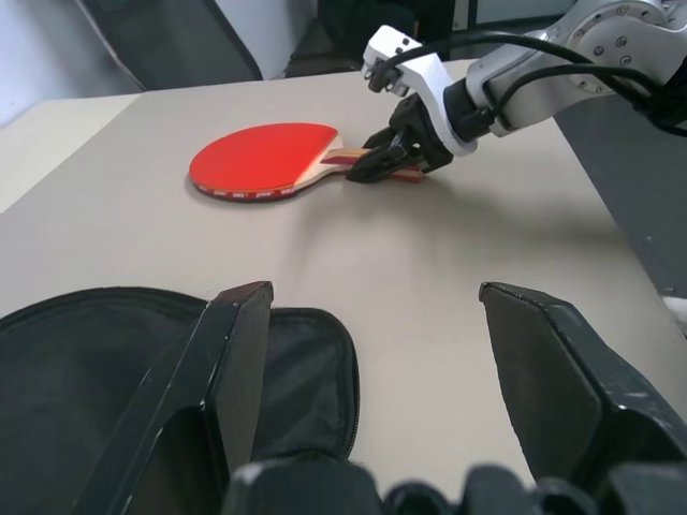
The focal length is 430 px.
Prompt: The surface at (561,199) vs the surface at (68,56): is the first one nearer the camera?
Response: Yes.

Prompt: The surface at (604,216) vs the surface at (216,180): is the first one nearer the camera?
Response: Yes.

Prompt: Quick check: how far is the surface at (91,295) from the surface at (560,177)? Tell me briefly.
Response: Roughly 15.8 inches in a straight line.

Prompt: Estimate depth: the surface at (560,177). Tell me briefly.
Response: Looks like 14.5 inches.

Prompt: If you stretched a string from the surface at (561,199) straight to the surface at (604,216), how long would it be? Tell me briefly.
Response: Around 1.4 inches, point to point.

